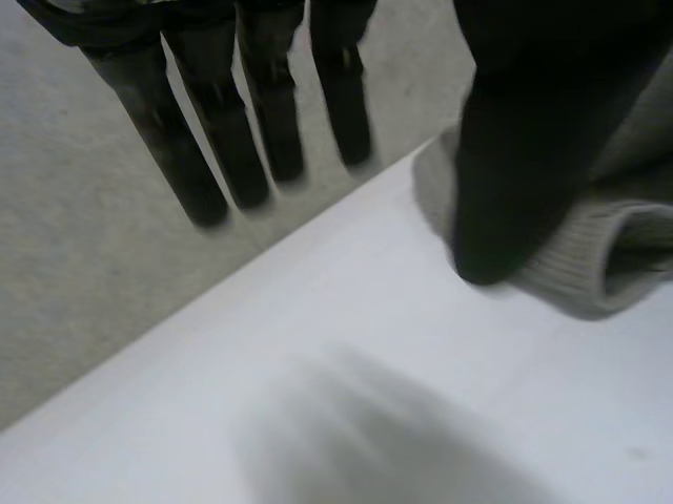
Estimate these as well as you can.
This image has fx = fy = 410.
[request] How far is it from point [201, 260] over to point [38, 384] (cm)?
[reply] 28 centimeters.
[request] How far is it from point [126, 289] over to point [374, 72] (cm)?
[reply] 58 centimeters.
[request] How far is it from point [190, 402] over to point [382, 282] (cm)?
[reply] 20 centimeters.
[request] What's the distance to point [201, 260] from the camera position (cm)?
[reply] 66 centimeters.
